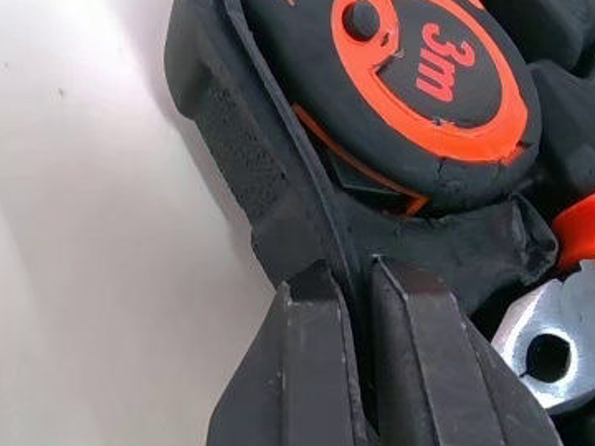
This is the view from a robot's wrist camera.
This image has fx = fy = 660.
By my estimate, point (567, 304) is 11.3 centimeters from the camera.
The range from the camera to point (483, 273) is 11.3 centimeters.
The camera depth at point (559, 199) is 13.2 centimeters.
Along the optical axis, point (501, 243) is offset behind point (334, 298) by 3.5 centimeters.
Point (222, 417) appears at a camera distance of 6.5 centimeters.
By my estimate, point (61, 417) is 10.4 centimeters from the camera.
